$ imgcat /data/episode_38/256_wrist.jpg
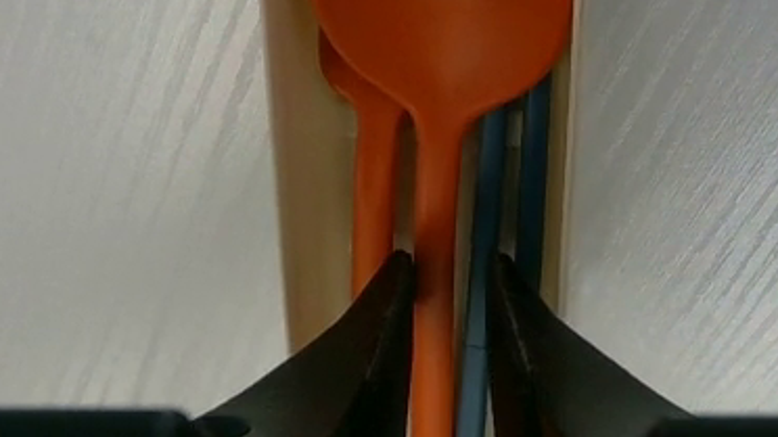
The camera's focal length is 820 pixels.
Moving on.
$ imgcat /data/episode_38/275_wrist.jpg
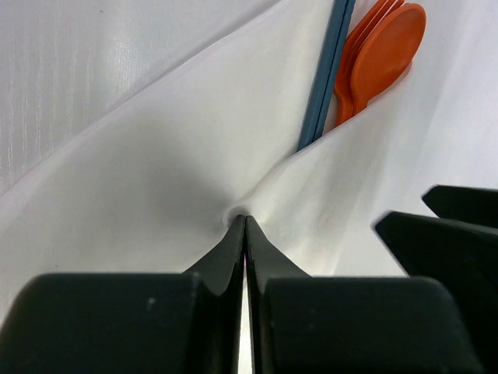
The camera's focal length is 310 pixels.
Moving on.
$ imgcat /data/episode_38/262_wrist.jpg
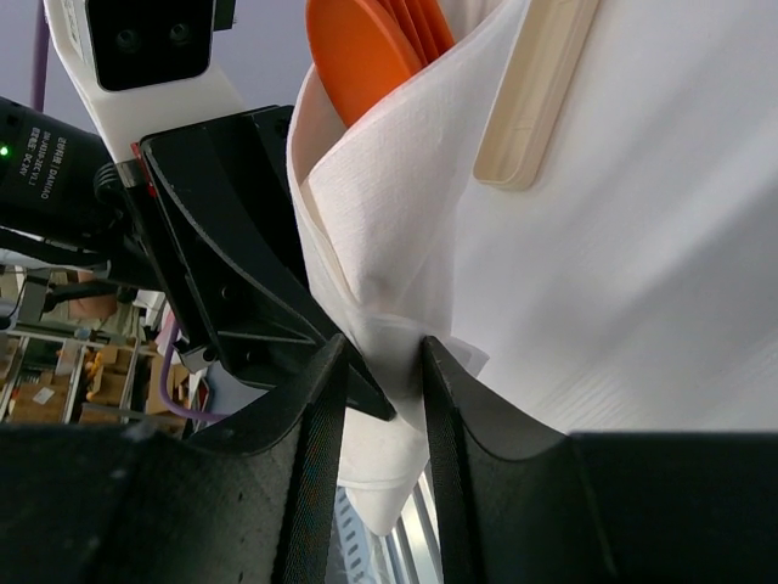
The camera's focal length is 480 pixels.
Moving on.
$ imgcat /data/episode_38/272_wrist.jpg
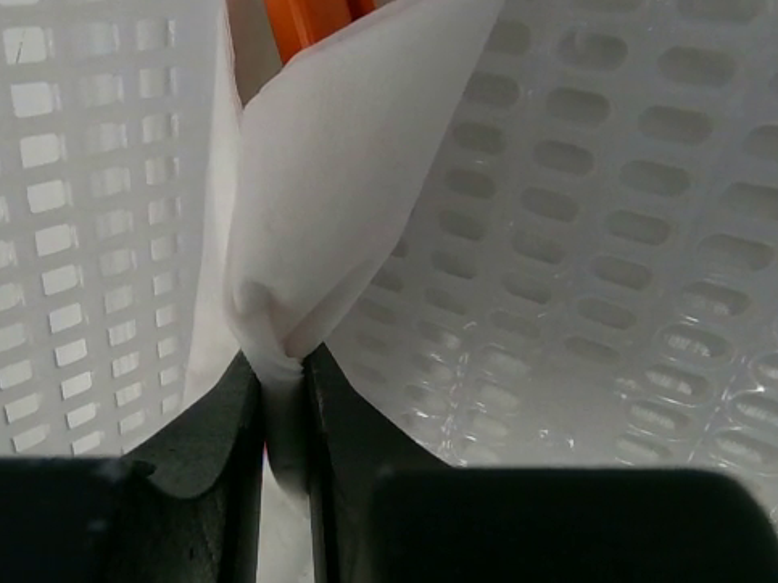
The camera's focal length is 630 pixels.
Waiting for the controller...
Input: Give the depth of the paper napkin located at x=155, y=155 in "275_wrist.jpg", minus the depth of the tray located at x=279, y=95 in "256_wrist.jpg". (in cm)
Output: -2.2 cm
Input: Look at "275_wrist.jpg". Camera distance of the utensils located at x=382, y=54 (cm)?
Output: Roughly 14.8 cm
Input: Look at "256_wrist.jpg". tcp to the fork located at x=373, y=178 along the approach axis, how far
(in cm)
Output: Roughly 1.0 cm
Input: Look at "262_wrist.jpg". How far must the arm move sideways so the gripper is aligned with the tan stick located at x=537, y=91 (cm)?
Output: 10.0 cm right
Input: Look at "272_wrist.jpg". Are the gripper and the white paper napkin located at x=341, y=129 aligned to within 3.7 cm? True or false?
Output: False
